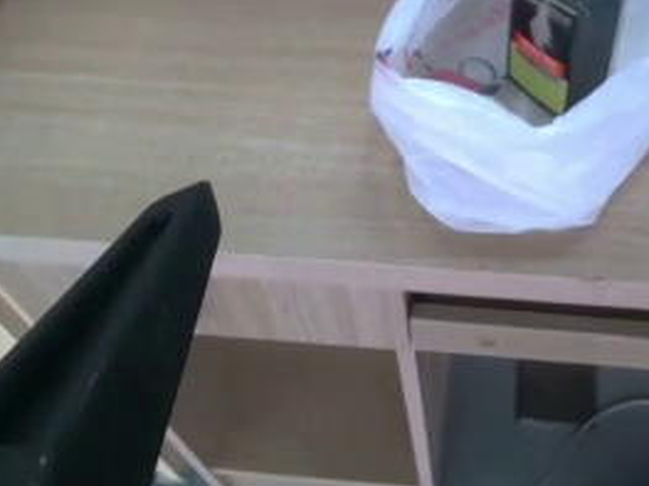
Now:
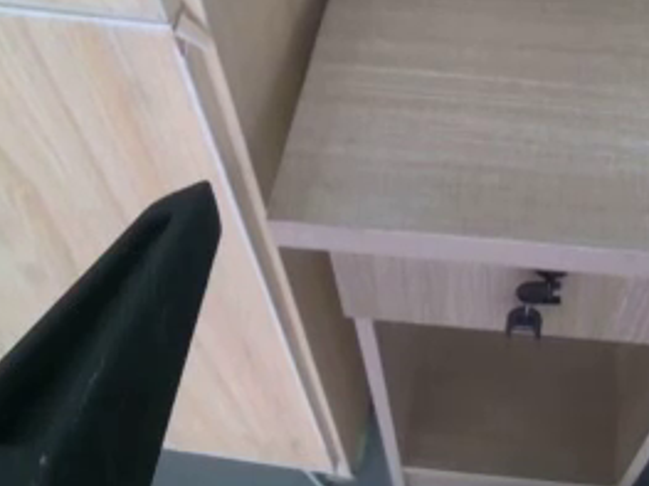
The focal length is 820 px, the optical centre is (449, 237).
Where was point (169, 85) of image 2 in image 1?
out of view
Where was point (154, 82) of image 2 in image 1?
out of view
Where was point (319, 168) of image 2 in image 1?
out of view
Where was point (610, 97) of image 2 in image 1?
[249, 98]
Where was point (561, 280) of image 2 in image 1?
hidden
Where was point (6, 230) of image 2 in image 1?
out of view
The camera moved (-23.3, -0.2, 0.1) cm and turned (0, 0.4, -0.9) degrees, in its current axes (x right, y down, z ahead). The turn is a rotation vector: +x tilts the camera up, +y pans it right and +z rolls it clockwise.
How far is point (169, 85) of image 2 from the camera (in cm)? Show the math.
In image 1: out of view, so can't triangulate
Depth ≈ 44.1 cm
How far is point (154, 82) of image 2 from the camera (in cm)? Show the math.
In image 1: out of view, so can't triangulate
Depth ≈ 44.1 cm
